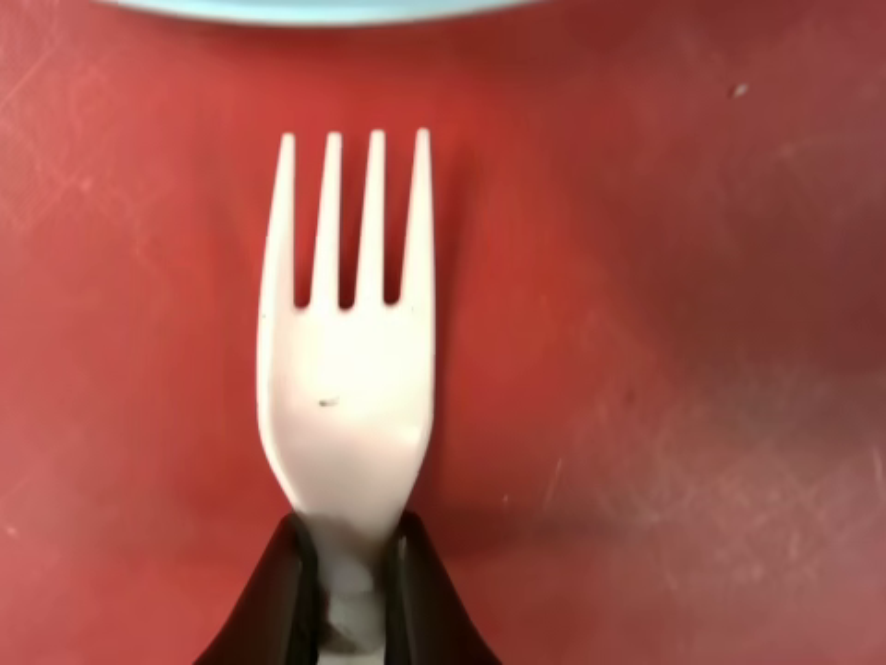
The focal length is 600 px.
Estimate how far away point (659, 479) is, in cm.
10.0
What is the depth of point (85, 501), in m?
0.099
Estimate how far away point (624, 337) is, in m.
0.093
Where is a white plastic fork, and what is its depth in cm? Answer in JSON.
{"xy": [344, 359], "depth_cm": 8.5}
